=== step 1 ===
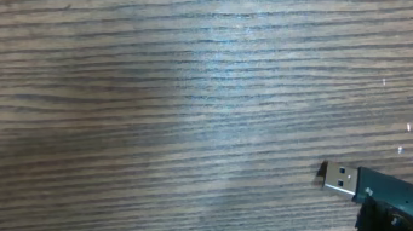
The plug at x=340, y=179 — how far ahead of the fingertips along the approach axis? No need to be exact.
6 cm
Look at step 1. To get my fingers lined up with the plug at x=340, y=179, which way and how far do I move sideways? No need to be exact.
7 cm right
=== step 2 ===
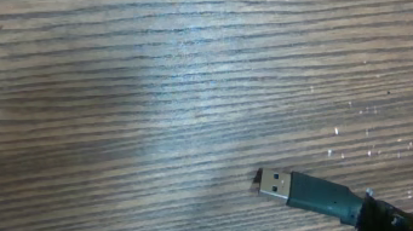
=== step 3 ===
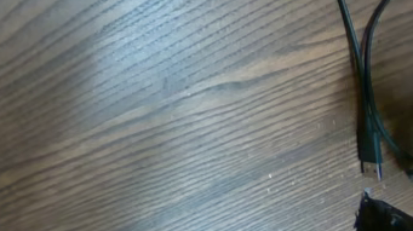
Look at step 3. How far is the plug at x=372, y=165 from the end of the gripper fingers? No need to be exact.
27 cm
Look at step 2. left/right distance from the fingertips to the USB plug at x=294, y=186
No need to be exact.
5 cm right
